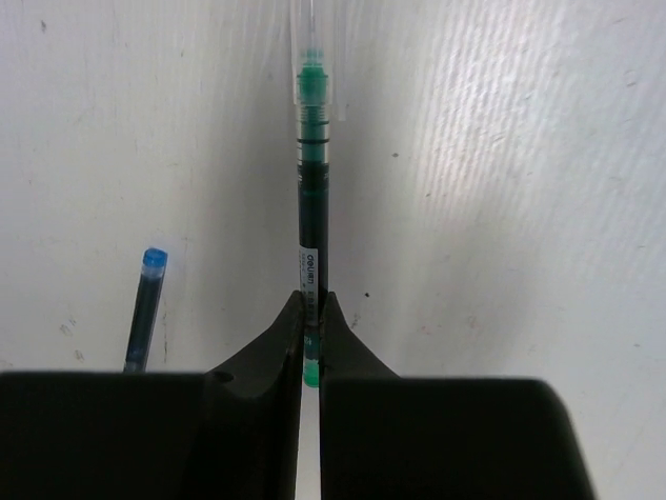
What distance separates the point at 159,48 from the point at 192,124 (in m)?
0.03

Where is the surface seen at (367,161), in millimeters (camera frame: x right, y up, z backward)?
(14, 35, -163)

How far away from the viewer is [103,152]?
0.18 meters

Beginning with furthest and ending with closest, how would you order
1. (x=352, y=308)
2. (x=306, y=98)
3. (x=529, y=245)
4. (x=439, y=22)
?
1. (x=352, y=308)
2. (x=529, y=245)
3. (x=439, y=22)
4. (x=306, y=98)

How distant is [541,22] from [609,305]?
112 mm

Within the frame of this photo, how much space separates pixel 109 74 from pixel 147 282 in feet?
0.29

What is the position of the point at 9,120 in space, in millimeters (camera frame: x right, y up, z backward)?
(-142, 57, -180)

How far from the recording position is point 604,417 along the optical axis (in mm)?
184

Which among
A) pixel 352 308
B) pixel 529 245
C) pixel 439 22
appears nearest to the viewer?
pixel 439 22

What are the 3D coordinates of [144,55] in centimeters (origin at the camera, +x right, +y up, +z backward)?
(-7.5, 7.7, -16.3)

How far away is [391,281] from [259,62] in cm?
10.3

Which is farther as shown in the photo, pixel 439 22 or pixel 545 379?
pixel 545 379

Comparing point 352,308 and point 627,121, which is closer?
point 627,121

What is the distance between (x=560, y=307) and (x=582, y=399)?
0.158 ft

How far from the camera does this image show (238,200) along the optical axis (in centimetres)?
17.6

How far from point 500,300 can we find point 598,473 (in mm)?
105

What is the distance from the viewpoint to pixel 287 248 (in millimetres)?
180

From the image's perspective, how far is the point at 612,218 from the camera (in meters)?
0.16

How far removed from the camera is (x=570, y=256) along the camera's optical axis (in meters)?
0.16

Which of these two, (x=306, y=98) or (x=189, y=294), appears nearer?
(x=306, y=98)

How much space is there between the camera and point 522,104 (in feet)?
0.49

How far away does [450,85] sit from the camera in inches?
5.90

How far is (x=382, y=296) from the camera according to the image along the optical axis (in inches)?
7.13
